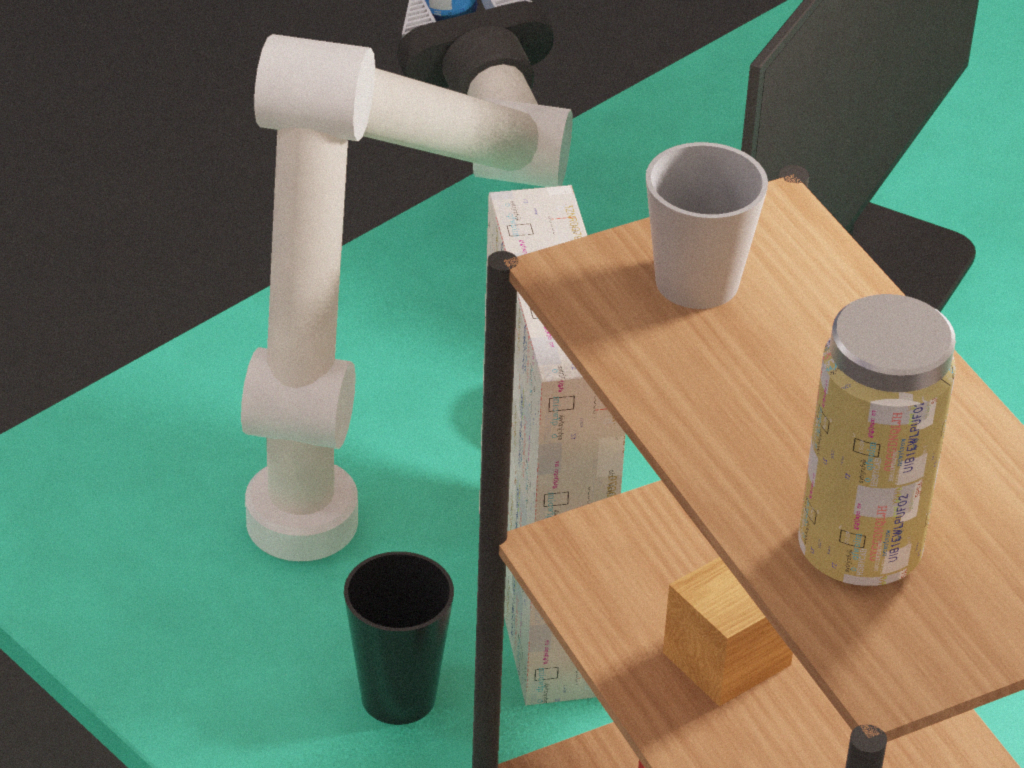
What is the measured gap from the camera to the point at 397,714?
2003 mm

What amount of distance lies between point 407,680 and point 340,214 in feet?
1.079

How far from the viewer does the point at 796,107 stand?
206.6cm

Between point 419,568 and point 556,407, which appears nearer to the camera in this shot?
point 556,407

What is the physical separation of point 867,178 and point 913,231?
126 millimetres

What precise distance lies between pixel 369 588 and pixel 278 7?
241.2 cm

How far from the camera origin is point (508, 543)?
1.816 meters

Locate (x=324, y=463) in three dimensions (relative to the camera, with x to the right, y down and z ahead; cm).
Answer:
(-13.8, 5.8, 209.3)

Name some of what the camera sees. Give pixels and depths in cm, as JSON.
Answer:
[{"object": "jar", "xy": [877, 439], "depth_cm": 140.2}, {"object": "cup", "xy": [398, 632], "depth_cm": 193.2}]

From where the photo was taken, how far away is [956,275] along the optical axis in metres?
2.385

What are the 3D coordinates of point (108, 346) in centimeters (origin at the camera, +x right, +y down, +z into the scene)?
(-52.5, -4.9, 370.3)

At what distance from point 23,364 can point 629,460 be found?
5.325 feet

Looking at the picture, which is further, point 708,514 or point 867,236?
point 867,236

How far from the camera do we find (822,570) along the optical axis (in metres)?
1.476

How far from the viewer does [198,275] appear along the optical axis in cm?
381.4

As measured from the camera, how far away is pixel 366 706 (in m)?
2.015

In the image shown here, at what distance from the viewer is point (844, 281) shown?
5.454 feet
